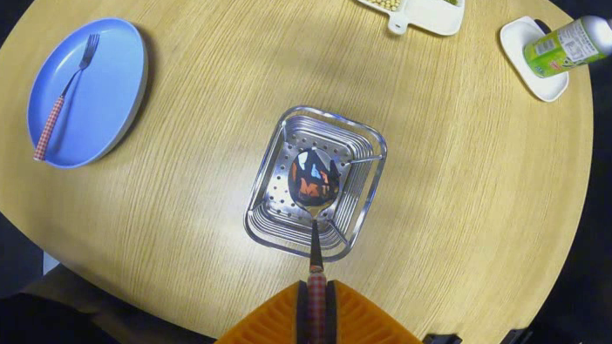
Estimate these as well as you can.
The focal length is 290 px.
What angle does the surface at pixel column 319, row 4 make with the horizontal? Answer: 0 deg.
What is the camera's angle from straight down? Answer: 1 deg.
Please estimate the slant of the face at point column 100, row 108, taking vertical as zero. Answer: 89 deg.
